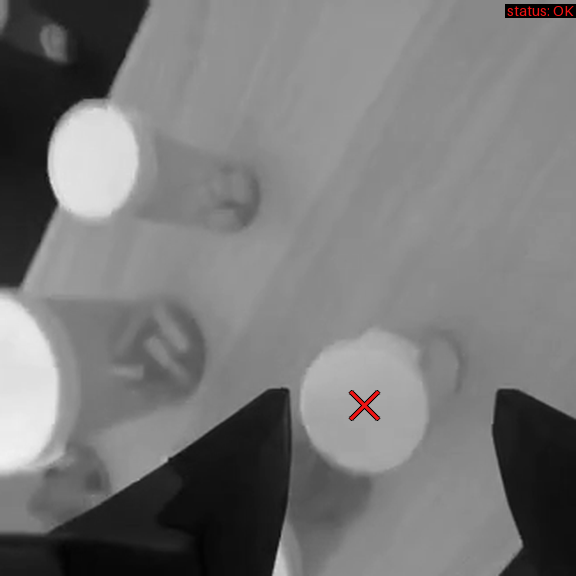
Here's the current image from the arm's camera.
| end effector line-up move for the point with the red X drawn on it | 6 millimetres to the left, 4 millimetres up. |
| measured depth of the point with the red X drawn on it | 108 millimetres. |
